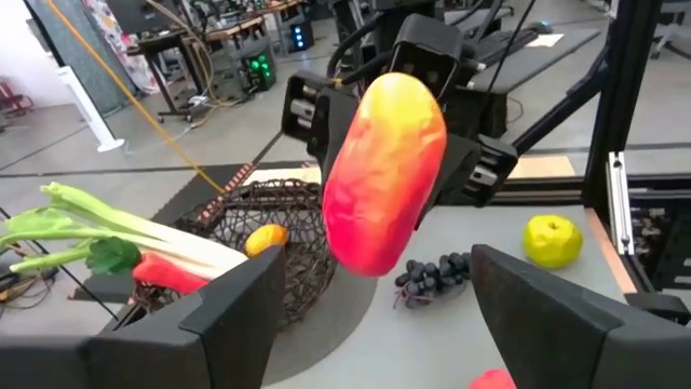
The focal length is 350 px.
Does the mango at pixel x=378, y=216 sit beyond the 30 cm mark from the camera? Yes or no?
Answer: no
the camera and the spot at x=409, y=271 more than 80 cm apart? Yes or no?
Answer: no
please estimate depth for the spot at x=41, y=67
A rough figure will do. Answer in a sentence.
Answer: In this image, the depth of the spot at x=41, y=67 is roughly 524 cm.
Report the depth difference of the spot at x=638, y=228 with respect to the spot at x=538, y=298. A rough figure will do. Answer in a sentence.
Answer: How much farther the spot at x=638, y=228 is than the spot at x=538, y=298 from the camera: 52 cm.
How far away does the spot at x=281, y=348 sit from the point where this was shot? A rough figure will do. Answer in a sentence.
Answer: Looking through the camera, the spot at x=281, y=348 is about 47 cm away.
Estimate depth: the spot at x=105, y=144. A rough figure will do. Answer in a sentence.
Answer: The range from the camera to the spot at x=105, y=144 is 418 cm.
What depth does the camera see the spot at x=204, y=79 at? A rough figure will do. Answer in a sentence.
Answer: The distance from the camera to the spot at x=204, y=79 is 487 cm.
